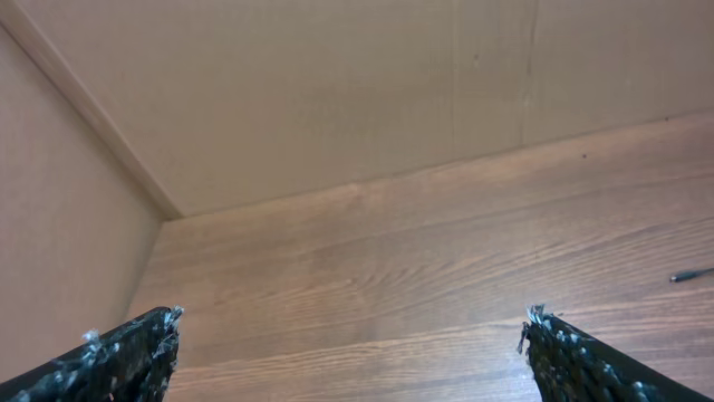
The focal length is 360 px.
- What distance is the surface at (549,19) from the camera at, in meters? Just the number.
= 0.612
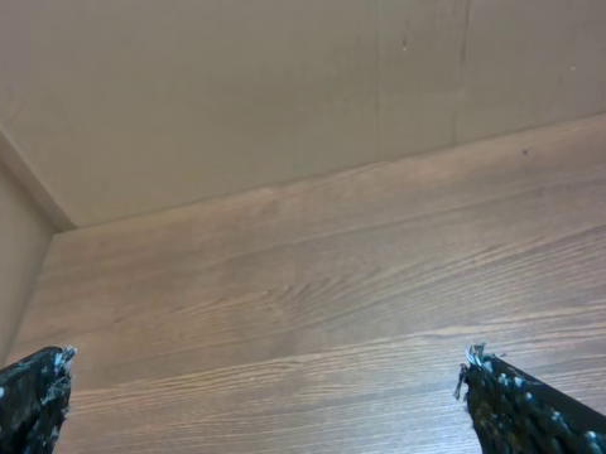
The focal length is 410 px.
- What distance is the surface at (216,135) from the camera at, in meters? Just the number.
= 0.754
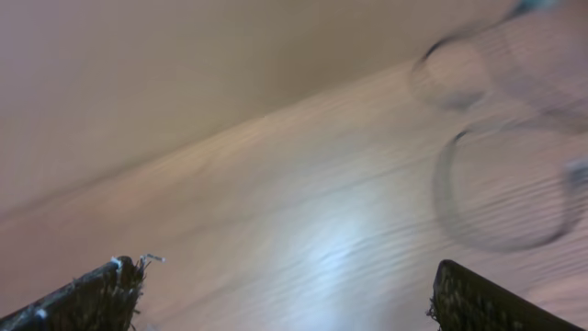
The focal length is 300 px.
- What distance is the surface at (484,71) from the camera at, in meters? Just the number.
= 0.462
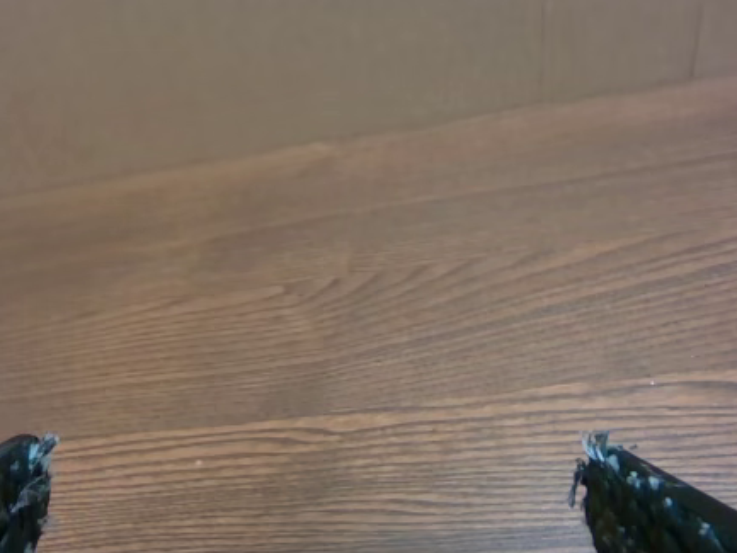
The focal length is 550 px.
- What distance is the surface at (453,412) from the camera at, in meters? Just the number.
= 0.285
